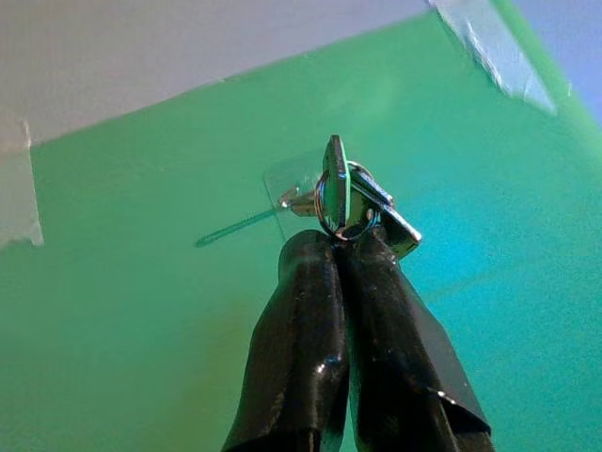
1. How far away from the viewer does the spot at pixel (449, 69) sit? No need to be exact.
approx. 23 cm
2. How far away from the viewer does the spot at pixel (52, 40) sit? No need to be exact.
approx. 28 cm
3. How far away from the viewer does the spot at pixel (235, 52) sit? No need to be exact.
approx. 26 cm
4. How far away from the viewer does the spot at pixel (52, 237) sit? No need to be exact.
approx. 22 cm
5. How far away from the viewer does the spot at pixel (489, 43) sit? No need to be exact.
approx. 24 cm
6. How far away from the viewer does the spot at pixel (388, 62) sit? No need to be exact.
approx. 24 cm
